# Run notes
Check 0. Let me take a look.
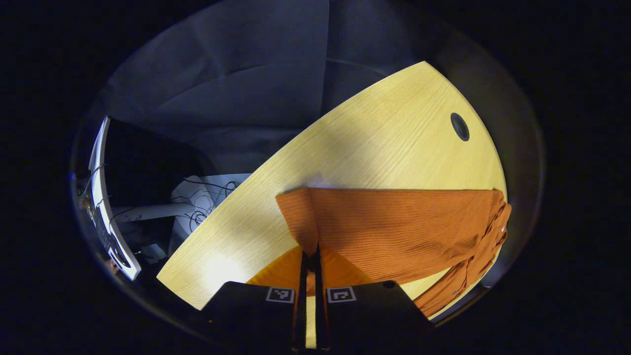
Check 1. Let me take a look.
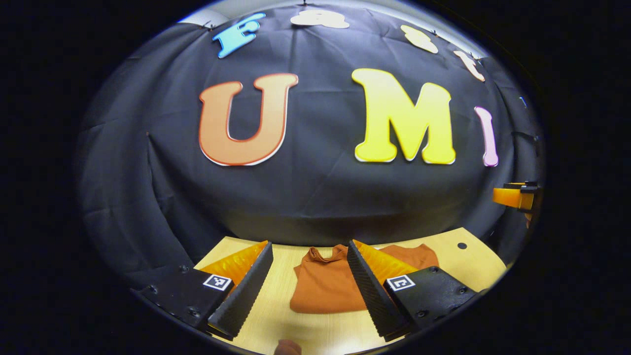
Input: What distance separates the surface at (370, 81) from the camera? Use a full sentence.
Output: The depth of the surface at (370, 81) is 35.4 cm.
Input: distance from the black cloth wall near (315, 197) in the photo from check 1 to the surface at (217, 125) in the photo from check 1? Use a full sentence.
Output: The black cloth wall near (315, 197) in the photo from check 1 and the surface at (217, 125) in the photo from check 1 are 38.7 cm apart.
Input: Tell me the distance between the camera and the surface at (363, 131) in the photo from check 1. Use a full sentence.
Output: Measured from the camera, the surface at (363, 131) in the photo from check 1 is 37.8 cm away.
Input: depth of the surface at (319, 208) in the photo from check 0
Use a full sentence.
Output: As far as I can tell, the surface at (319, 208) in the photo from check 0 is 13.8 cm from the camera.
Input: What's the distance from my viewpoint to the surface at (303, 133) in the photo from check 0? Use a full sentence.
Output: Seen from the camera, the surface at (303, 133) in the photo from check 0 lies at a depth of 14.3 cm.
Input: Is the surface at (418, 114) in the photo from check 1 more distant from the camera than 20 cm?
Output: yep
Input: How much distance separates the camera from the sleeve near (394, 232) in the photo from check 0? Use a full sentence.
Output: The depth at the sleeve near (394, 232) in the photo from check 0 is 13.8 cm.
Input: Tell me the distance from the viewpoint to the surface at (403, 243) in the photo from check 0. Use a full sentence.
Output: The z-distance from the camera to the surface at (403, 243) in the photo from check 0 is 13.7 cm.
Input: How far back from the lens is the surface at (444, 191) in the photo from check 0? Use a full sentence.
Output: The distance from the camera to the surface at (444, 191) in the photo from check 0 is 14.8 cm.
